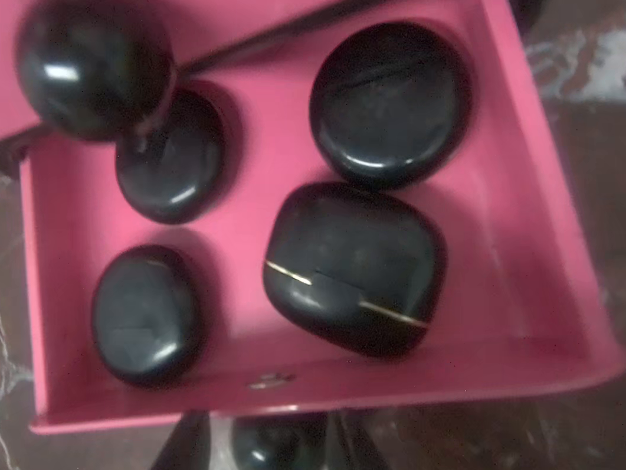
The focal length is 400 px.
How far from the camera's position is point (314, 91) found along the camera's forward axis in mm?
130

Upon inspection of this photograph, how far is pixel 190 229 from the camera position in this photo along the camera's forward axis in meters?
0.15

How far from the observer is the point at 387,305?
11.8cm

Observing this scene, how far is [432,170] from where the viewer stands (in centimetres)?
12.2

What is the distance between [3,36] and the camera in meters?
0.08

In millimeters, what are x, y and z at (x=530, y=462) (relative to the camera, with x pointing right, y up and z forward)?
(62, -61, 131)

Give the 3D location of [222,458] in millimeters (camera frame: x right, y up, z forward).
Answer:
(-36, -79, 155)

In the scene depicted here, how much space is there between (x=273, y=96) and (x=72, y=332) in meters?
0.11

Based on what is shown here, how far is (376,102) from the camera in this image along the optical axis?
0.12 m

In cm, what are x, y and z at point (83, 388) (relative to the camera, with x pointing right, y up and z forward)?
(-8.8, -5.4, 14.6)

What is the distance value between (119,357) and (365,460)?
0.10 m

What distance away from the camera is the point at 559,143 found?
0.454 feet

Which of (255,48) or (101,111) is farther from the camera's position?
(255,48)

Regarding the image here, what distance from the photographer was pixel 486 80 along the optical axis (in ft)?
0.39

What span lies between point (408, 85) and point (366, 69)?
0.54 inches

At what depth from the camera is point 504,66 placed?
103 millimetres

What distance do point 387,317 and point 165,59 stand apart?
0.280 feet

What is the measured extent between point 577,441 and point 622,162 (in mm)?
78

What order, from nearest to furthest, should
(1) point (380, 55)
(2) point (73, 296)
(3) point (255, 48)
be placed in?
(3) point (255, 48), (1) point (380, 55), (2) point (73, 296)

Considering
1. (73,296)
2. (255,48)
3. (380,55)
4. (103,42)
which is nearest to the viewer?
(103,42)

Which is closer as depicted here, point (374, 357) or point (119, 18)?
point (119, 18)

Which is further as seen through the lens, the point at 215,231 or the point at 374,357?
the point at 215,231

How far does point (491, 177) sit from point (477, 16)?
0.04 meters
